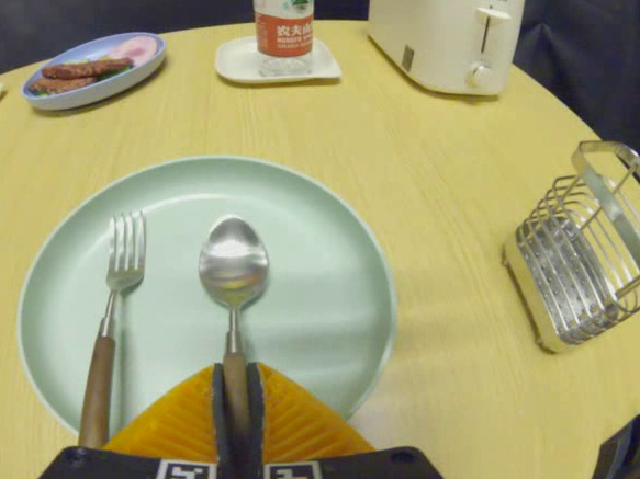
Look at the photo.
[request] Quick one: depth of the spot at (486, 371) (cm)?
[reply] Somewhere near 18.0 cm.
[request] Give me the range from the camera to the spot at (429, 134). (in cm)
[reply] Around 31.5 cm.
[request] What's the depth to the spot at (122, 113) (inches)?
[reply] 12.4 in.
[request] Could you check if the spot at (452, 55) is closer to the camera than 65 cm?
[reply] Yes
